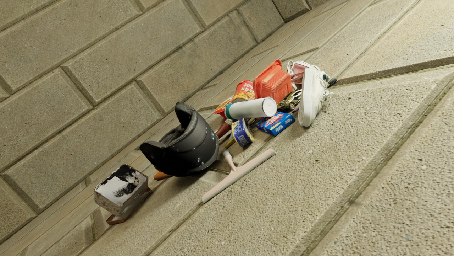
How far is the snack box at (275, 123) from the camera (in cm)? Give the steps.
Edges: (262, 131), (292, 115)
True span across the line of sight ≈ 11.2 cm
Span in pixels = sqrt((292 - 262)^2 + (131 - 115)^2) = 34 px
Focal length ≈ 330 px
Distance = focal length * true span / span in pixels = 330 * 11.2 / 34 = 108.7 cm
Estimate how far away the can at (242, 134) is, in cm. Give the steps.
Edges: (236, 121), (248, 144)
True span across the line of sight ≈ 9.0 cm
Span in pixels = sqrt((248 - 236)^2 + (144 - 121)^2) = 26 px
Distance = focal length * true span / span in pixels = 330 * 9.0 / 26 = 114.2 cm
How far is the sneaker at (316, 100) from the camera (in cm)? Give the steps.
Edges: (314, 68), (306, 126)
True span across the line of sight ≈ 17.6 cm
Span in pixels = sqrt((314 - 306)^2 + (126 - 68)^2) = 59 px
Distance = focal length * true span / span in pixels = 330 * 17.6 / 59 = 98.4 cm
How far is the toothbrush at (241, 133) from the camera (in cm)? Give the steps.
Edges: (242, 118), (242, 147)
True span across the line of sight ≈ 10.8 cm
Span in pixels = 147 - 118 = 29 px
Distance = focal length * true span / span in pixels = 330 * 10.8 / 29 = 122.9 cm
